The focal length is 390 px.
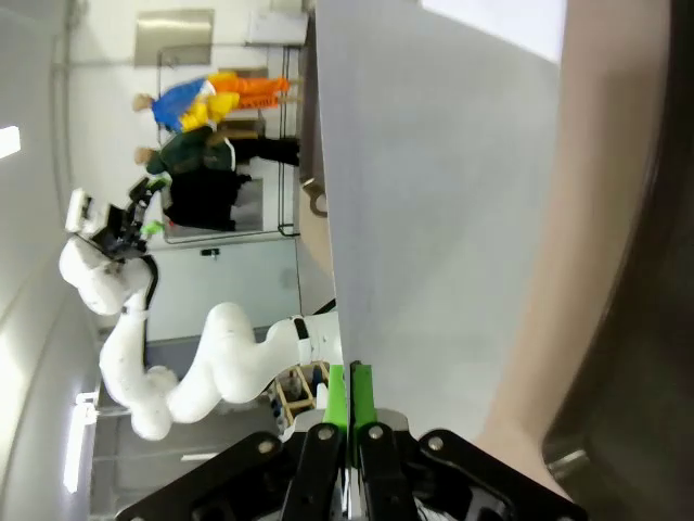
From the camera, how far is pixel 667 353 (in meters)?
0.179

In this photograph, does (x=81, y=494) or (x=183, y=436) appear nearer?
(x=81, y=494)

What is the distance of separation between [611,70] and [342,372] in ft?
0.833

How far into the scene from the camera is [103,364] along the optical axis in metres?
0.811

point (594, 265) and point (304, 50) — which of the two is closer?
point (594, 265)

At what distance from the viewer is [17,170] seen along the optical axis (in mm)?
2356

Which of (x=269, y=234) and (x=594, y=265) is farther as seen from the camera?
(x=269, y=234)

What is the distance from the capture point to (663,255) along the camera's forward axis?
179 millimetres

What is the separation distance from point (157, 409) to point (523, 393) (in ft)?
2.967

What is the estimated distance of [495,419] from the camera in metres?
0.351

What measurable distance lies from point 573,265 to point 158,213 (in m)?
4.628

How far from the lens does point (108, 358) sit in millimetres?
809

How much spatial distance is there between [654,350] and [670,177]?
0.346 ft

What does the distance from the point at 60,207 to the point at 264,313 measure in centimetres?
282.2

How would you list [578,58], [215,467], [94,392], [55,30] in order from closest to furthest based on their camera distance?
[215,467] < [578,58] < [55,30] < [94,392]

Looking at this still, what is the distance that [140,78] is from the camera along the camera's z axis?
330.8cm

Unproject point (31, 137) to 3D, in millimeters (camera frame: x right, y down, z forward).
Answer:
(-2912, -1243, 2572)

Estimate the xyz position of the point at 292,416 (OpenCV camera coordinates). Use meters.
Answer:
(-0.489, 1.219, 3.169)

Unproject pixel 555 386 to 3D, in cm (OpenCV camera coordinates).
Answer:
(16.7, 9.2, 27.8)

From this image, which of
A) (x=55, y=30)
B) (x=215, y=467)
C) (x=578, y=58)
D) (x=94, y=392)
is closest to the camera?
(x=215, y=467)

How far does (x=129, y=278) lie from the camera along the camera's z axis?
0.738 metres

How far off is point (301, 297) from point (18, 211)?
331.1 cm

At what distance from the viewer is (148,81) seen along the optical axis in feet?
11.007
